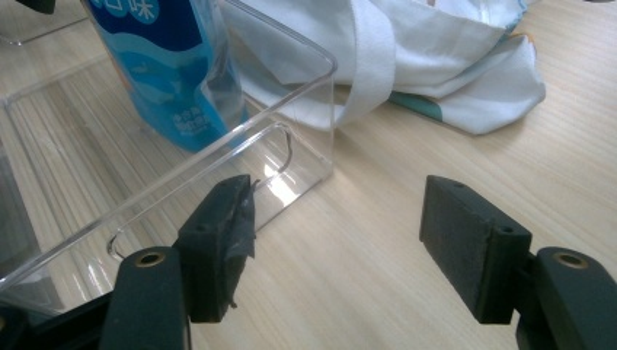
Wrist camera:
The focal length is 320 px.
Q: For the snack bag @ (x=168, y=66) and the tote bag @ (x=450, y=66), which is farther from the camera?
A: The tote bag
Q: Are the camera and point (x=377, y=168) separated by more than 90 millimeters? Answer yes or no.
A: Yes
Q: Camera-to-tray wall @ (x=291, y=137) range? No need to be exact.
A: 224 millimeters
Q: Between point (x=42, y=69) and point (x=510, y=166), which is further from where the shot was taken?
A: Point (x=42, y=69)
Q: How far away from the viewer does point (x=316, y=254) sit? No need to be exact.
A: 175 millimeters
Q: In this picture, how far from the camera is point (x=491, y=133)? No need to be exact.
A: 218 millimeters
